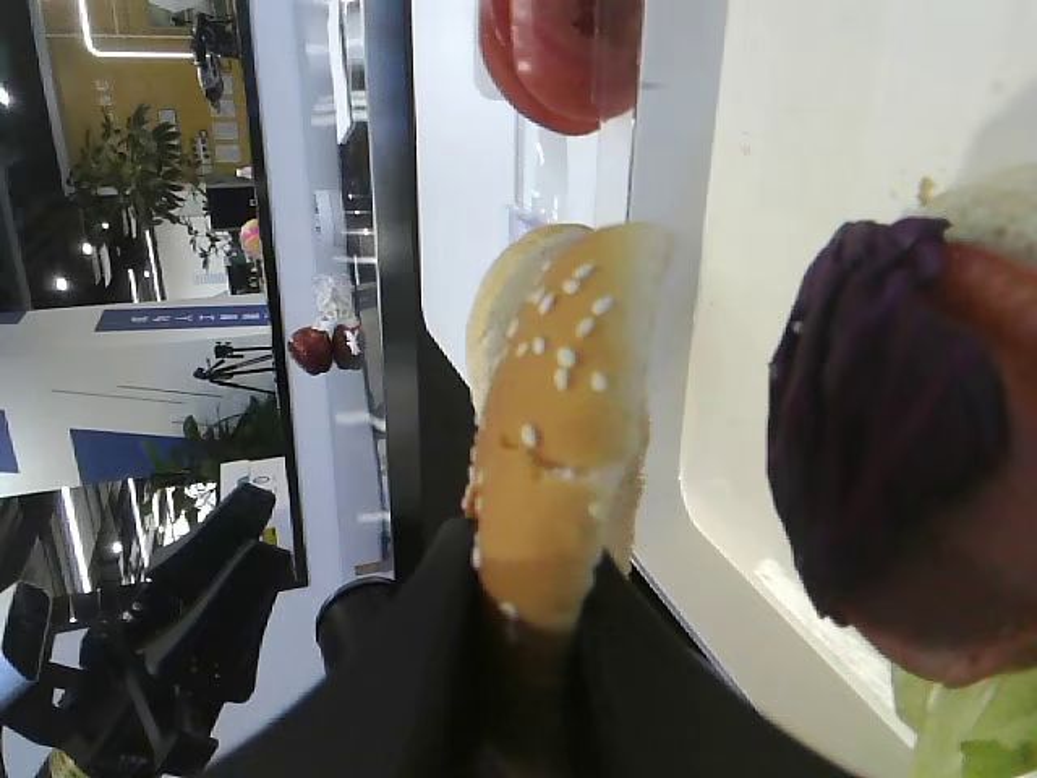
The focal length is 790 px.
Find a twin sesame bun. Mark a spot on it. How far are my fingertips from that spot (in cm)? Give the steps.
Where the fingertips would meet: pixel (521, 583), depth ≈ 11.9 cm
Twin sesame bun: pixel (563, 316), depth ≈ 9.5 cm
Ahead = object depth − fingertip depth = 9.5 − 11.9 = -2.4 cm
Right of the fingertips ≈ 0.5 cm
Down from the fingertips ≈ -3.9 cm
Distance = √(ahead² + right² + down²) = √((-2.4)² + 0.5² + (-3.9)²) = 4.6 cm
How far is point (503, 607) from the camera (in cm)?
9.1
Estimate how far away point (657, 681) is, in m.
0.076
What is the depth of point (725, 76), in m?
0.248
